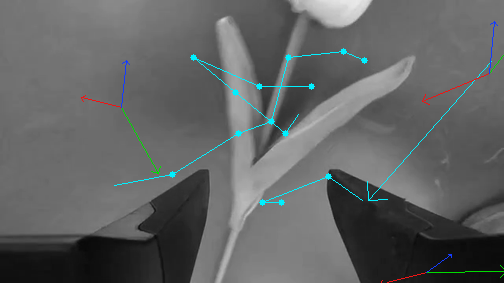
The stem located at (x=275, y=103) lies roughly 3.5cm from the fingertips.
